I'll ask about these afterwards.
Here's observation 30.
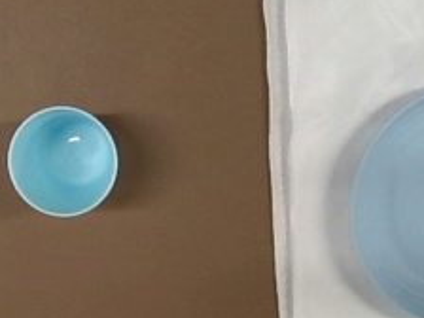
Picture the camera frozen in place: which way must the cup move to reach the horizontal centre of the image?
Right
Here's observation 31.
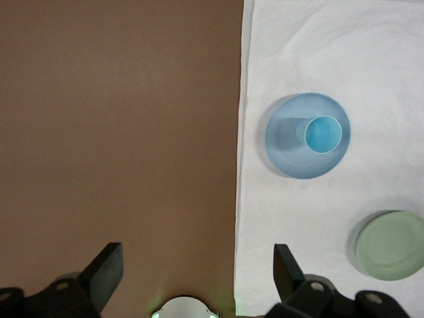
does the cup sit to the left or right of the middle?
Right
